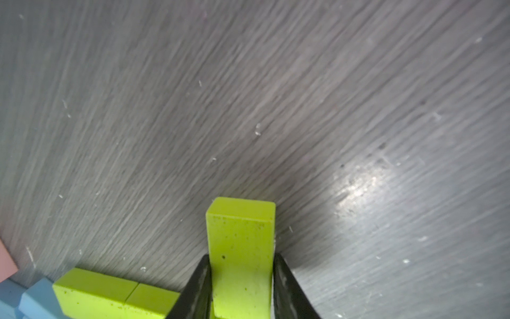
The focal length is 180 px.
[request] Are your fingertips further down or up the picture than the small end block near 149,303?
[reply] The fingertips are further up in the picture.
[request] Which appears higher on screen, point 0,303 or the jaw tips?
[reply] The jaw tips are higher in the camera image.
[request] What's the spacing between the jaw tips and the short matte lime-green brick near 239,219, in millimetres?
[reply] The short matte lime-green brick near 239,219 lies roughly 36 mm from the fingertips.
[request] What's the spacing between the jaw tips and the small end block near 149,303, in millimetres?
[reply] The small end block near 149,303 lies roughly 74 mm from the fingertips.
